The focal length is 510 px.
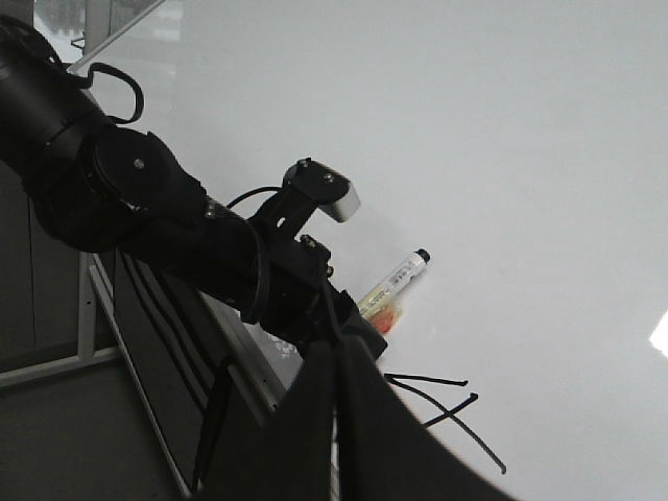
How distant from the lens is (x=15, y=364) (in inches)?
47.92

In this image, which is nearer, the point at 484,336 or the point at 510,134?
the point at 484,336

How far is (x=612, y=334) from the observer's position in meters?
0.363

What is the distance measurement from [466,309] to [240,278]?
19.2 cm

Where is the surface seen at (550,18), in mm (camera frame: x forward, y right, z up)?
(517, 213, 222)

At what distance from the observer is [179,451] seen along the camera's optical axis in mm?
772

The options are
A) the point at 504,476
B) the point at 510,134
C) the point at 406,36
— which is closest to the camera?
the point at 504,476

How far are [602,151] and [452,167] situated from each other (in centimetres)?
12.4

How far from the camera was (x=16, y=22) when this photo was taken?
248 millimetres

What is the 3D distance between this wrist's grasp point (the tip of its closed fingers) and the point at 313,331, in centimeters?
21.7

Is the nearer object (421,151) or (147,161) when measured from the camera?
(147,161)

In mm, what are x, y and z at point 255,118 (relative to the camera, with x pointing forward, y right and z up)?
(618, -101, 146)

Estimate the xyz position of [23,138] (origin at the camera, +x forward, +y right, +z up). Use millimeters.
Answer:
(248, -151, 49)

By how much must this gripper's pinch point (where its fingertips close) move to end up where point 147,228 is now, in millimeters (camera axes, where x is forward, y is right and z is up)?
(160, -104, 38)

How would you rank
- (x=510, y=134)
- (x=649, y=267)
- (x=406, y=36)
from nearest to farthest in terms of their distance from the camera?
(x=649, y=267) → (x=510, y=134) → (x=406, y=36)

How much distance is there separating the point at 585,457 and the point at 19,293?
1.130 metres

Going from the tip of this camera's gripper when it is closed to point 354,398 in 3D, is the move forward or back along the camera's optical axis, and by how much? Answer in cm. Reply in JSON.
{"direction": "back", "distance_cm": 3.1}

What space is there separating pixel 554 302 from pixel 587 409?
0.259ft

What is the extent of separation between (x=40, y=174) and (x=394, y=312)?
10.89 inches

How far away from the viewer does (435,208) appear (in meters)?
0.466

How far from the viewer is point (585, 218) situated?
1.345ft

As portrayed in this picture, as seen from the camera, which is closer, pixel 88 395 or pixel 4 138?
pixel 4 138

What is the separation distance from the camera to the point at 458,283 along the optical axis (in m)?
0.423

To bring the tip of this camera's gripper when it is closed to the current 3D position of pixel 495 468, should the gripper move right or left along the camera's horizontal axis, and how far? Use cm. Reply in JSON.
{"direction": "right", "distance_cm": 10.6}

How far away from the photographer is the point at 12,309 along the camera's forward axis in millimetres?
1111

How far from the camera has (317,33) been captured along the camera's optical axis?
0.651 meters

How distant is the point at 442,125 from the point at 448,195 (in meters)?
0.084
